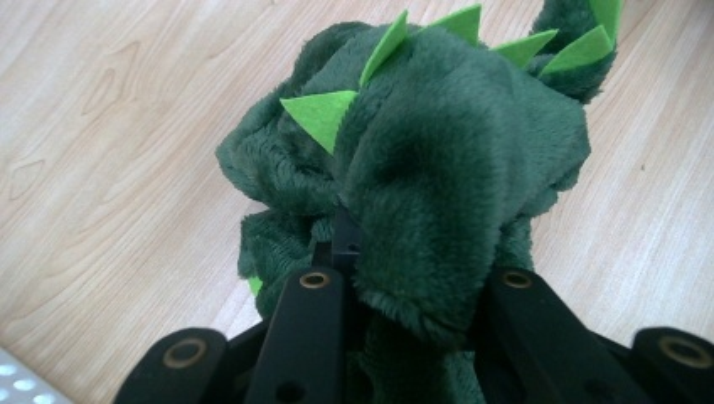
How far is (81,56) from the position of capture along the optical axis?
24.2cm

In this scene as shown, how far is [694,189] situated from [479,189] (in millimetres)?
245

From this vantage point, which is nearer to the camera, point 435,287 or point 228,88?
point 435,287

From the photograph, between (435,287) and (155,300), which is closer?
(435,287)

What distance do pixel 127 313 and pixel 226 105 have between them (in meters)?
0.141

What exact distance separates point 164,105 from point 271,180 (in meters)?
0.170

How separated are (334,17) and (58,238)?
22.5 centimetres

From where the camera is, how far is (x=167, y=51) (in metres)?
0.242

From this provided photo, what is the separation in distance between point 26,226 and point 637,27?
0.412 m

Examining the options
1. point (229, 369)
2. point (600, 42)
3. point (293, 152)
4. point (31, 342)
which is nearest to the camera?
point (229, 369)

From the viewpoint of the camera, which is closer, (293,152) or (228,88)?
(293,152)

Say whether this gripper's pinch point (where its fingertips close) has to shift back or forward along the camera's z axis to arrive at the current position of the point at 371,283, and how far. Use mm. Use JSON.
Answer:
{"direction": "back", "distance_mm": 41}

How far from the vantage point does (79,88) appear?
0.238 meters

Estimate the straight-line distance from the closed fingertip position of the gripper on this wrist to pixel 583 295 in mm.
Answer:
166

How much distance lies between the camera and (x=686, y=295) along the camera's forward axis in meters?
0.211

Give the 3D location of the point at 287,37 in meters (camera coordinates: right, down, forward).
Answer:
(-0.045, -0.109, 0.242)

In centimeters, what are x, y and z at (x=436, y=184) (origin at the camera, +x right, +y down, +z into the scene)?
(1.5, -0.3, 6.5)

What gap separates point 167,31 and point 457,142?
0.835 ft

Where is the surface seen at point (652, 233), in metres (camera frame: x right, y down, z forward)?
(0.179, 0.019, 0.217)

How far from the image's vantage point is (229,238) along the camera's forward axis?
22.1cm

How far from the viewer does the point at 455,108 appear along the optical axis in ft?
0.206

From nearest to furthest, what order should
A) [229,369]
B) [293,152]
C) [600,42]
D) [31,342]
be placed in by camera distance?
[229,369], [600,42], [293,152], [31,342]

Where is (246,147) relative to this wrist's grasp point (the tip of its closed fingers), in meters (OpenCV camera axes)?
(-0.045, -0.024, 0.003)

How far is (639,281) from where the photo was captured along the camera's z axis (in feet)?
0.698

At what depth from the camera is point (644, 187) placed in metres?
0.221

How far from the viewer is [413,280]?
0.218 feet

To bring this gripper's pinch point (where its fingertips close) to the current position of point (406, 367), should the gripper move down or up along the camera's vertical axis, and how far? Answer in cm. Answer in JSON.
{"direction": "down", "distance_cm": 2.8}
